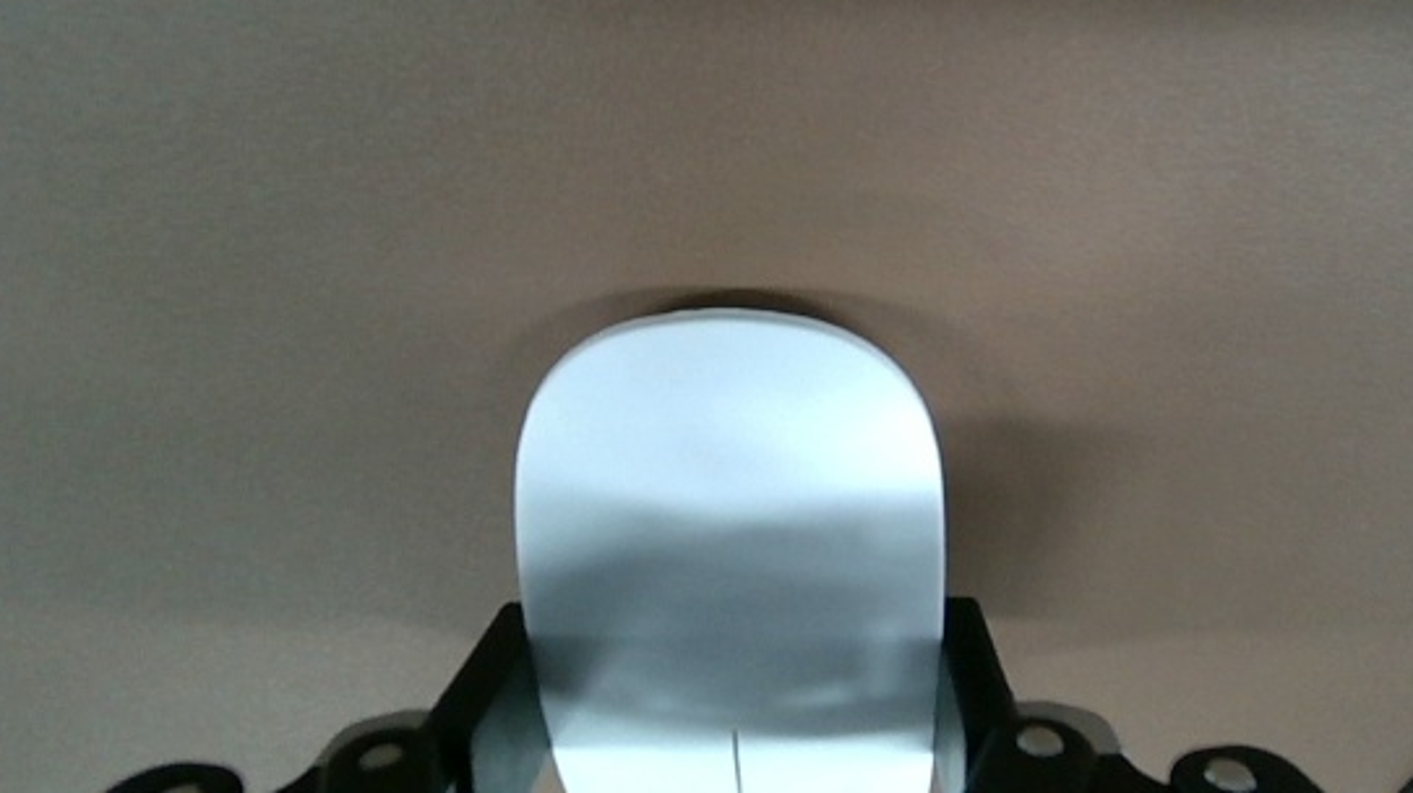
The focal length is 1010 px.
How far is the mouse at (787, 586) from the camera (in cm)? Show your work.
True size ≈ 5.8 cm
Edges: (520, 586), (942, 586)
Apparent size = 942 - 520 = 422 px
Depth = focal length * true size / apparent size = 1010 * 5.8 / 422 = 13.9 cm
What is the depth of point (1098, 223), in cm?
12.8
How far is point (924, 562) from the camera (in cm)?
13.8
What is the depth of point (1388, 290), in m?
0.132
